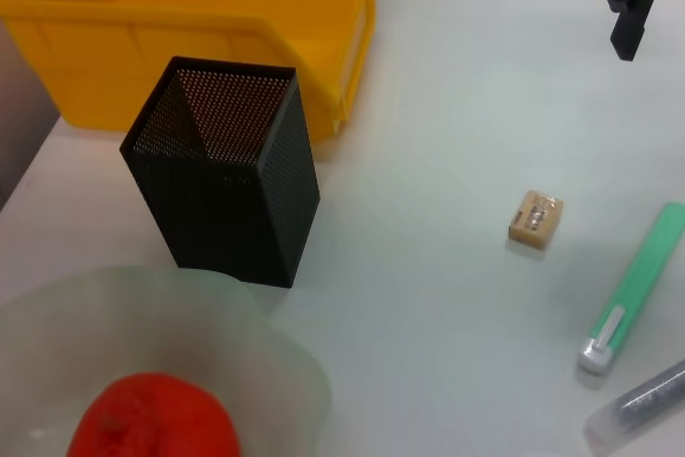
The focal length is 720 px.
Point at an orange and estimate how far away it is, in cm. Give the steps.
Pixel: (150, 442)
Edges: (77, 430), (234, 430)
Size in pixels = 234 - 77 = 157 px
Actual size ≈ 7.0 cm
Distance from the camera = focal length × actual size / size in pixels = 720 × 7.0 / 157 = 32.1 cm
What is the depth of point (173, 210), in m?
0.381
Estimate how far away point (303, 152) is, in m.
0.412
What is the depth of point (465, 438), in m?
0.362
